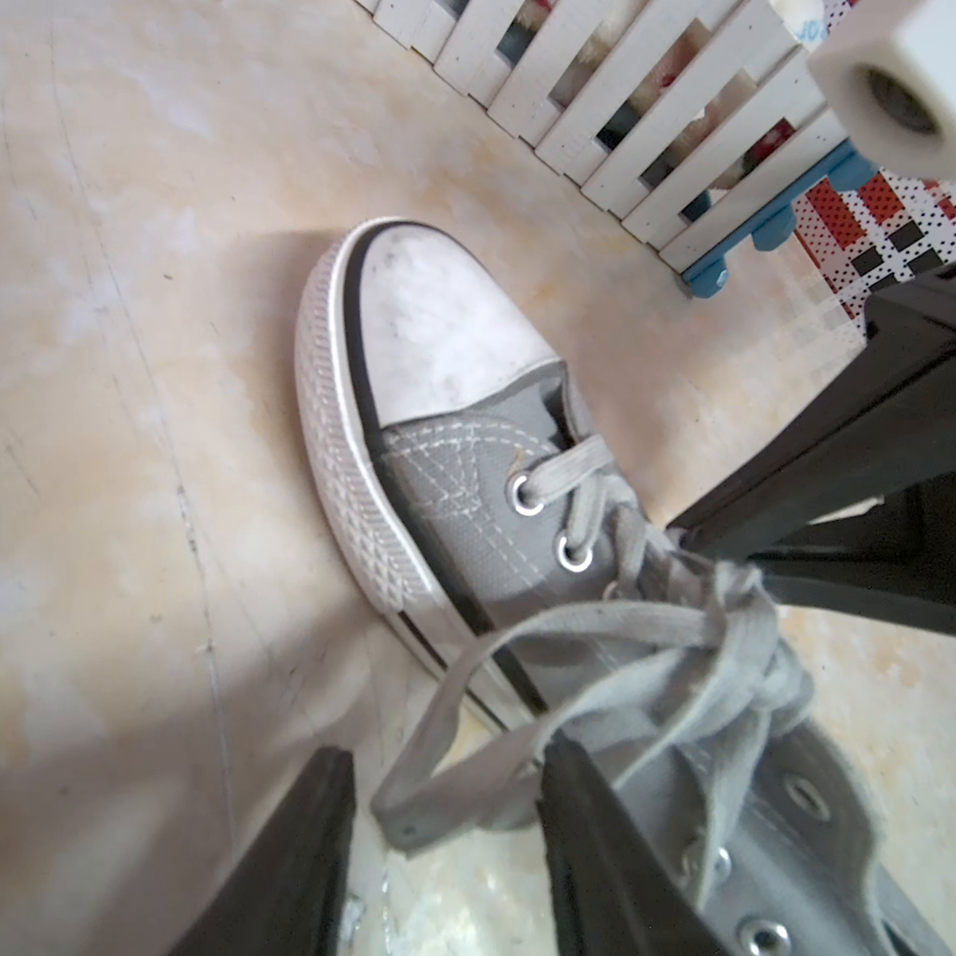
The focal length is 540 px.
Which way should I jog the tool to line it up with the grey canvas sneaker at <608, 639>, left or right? right
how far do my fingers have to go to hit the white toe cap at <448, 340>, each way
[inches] 0.0 inches to the right, then 2.3 inches up, then 2.4 inches forward
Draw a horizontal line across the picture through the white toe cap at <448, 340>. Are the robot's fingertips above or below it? below
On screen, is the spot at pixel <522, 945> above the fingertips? no
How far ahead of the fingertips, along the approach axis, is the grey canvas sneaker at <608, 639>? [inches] approx. 0.8 inches
